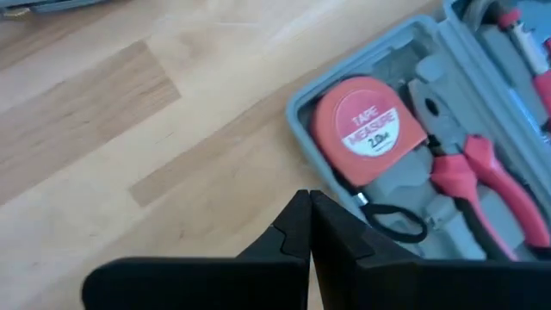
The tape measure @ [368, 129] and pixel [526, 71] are 0.130 m apart.
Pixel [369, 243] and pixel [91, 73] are 0.184 m apart.
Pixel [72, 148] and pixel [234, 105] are 0.098 m apart.
